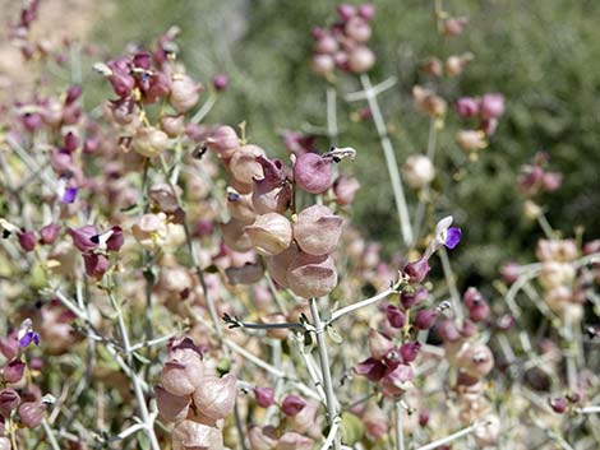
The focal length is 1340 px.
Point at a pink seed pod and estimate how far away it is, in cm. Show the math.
Location: (312, 275)
Endpoints: (286, 277), (336, 274)
Size in pixels = sqrt((336 - 286)**2 + (277 - 274)**2) = 50 px
Actual size ~ 1.6 cm
Distance = focal length * actual size / size in pixels = 1340 * 1.6 / 50 = 42.9 cm
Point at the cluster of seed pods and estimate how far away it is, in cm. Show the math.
Location: (280, 216)
Endpoints: (227, 126), (323, 295)
Size in pixels = sqrt((323 - 227)**2 + (295 - 126)**2) = 194 px
Actual size ~ 6.1 cm
Distance = focal length * actual size / size in pixels = 1340 * 6.1 / 194 = 42.1 cm
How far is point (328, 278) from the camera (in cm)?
42.4
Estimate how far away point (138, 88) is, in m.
0.53
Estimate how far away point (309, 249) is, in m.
0.42
